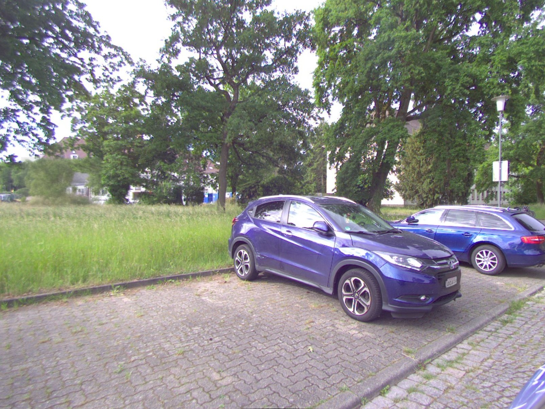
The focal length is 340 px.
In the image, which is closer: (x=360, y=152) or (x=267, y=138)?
(x=360, y=152)

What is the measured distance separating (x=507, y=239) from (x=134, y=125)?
45.0 metres

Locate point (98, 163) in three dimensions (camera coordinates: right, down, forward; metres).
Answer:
(-21.75, -5.01, 42.74)

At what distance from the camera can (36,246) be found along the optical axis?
5.74 m

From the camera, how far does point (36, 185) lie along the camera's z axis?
8017 centimetres

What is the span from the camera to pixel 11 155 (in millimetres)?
23560

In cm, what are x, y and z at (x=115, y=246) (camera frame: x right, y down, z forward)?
(-297, 77, 649)

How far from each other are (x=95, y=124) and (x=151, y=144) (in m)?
31.5

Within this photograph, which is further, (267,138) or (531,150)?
(531,150)

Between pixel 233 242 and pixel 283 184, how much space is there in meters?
24.1

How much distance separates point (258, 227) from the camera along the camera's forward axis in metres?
6.11

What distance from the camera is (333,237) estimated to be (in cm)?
482

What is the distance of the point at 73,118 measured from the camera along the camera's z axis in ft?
146

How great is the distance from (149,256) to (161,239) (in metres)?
0.68

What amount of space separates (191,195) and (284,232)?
40.6 metres

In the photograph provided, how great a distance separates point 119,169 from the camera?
42.6m

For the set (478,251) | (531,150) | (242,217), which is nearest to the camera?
(242,217)

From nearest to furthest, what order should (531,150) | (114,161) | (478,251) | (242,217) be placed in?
(242,217) → (478,251) → (114,161) → (531,150)

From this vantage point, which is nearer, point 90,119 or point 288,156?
point 288,156

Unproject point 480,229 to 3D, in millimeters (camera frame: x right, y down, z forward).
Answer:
(4650, 543, 7490)

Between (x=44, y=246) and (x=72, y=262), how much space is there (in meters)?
0.50

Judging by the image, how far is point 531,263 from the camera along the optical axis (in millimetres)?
6838

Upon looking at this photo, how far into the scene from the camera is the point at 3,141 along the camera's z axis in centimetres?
2447
